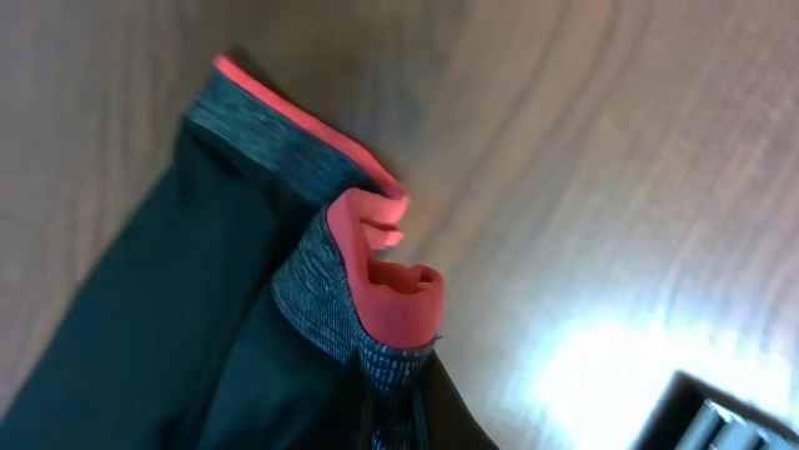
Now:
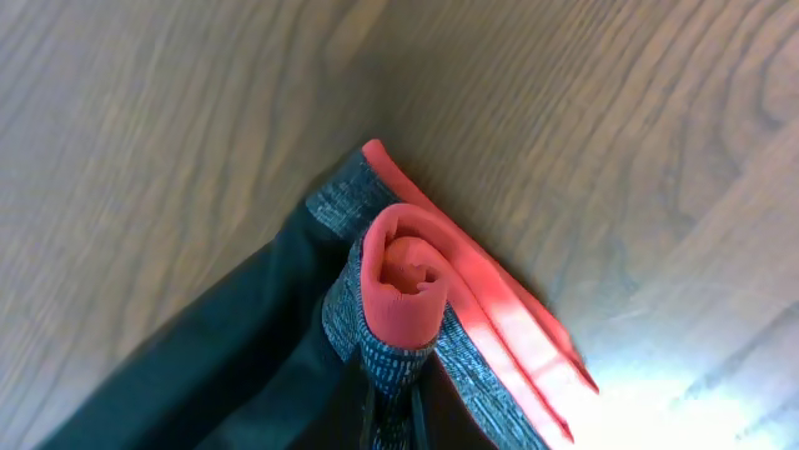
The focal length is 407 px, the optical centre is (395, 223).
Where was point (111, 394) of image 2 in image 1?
[77, 312]
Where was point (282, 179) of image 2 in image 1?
[170, 105]
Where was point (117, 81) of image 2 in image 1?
[22, 62]
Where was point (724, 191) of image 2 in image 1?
[462, 31]
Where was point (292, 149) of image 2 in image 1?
[172, 80]
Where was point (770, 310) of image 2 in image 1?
[505, 104]
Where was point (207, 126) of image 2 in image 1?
[104, 80]
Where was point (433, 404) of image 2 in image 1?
on the gripper
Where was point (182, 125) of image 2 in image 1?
[84, 84]
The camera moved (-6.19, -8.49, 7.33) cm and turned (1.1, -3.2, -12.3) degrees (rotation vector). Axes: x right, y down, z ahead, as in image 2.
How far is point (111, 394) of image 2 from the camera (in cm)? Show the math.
Same point in image 1: (77, 312)
Lens distortion: small
Corrected for the turn = (77, 312) rotated by (-1.1, 3.2, 12.3) degrees = (99, 251)
Parallax in y = 251 - 394 = -143 px
Pixels from centre = 251 - 223 = 28 px
Depth = (focal length × move down - pixels from centre × move ahead) / parallax = (407 × (-8.49) - 28 × 7.33) / (-143) = (-3455.43 - 205.24) / (-143) = -3660.67 / (-143) = 25.6 cm
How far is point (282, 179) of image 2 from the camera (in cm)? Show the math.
Same point in image 1: (170, 105)
Lens distortion: small
Corrected for the turn = (170, 105) rotated by (-1.1, 3.2, 12.3) degrees = (228, 75)
Parallax in y = 75 - 179 = -104 px
Pixels from centre = 75 - 223 = -148 px
Depth = (focal length × move down - pixels from centre × move ahead) / parallax = (407 × (-8.49) - (-148) × 7.33) / (-104) = (-3455.43 - (-1084.84)) / (-104) = -2370.59 / (-104) = 22.8 cm
